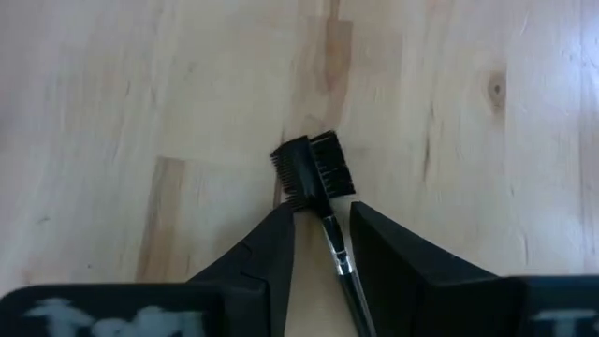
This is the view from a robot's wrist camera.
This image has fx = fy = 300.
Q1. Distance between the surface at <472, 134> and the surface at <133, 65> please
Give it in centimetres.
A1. The segment joining the surface at <472, 134> and the surface at <133, 65> has a length of 12.1 cm.

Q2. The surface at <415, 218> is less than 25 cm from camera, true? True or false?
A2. True

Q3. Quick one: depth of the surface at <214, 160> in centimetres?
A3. From the look of it, the surface at <214, 160> is 10.1 cm from the camera.

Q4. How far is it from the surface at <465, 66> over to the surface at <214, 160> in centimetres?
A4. Between the surface at <465, 66> and the surface at <214, 160>, the distance is 9.7 cm.

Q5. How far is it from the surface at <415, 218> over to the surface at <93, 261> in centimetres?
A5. distance from the surface at <415, 218> to the surface at <93, 261> is roughly 10.6 cm

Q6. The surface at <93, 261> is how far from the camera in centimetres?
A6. The z-distance from the camera to the surface at <93, 261> is 9.5 cm.

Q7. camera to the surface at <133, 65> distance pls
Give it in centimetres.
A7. The surface at <133, 65> appears at a camera distance of 10.3 cm.

